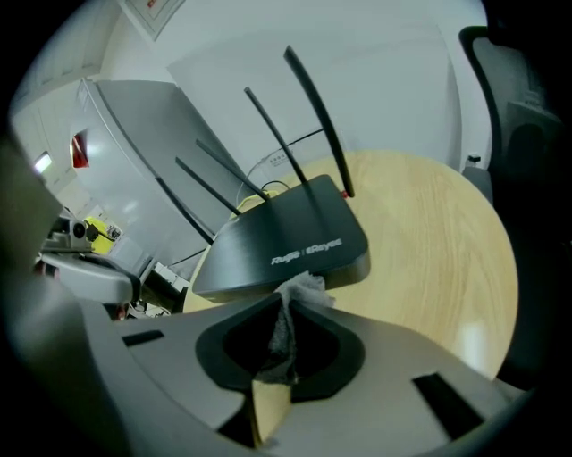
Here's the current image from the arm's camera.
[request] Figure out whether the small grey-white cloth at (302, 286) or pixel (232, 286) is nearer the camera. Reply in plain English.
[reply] The nearer one is the small grey-white cloth at (302, 286).
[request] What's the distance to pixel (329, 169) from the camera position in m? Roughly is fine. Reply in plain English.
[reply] 0.34 m, roughly.
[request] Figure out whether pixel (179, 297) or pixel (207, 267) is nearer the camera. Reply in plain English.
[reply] Pixel (207, 267).
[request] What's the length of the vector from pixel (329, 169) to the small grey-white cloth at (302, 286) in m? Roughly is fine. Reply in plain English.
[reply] Roughly 0.32 m.
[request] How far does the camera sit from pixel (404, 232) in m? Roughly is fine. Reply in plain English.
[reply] Maybe 0.12 m.
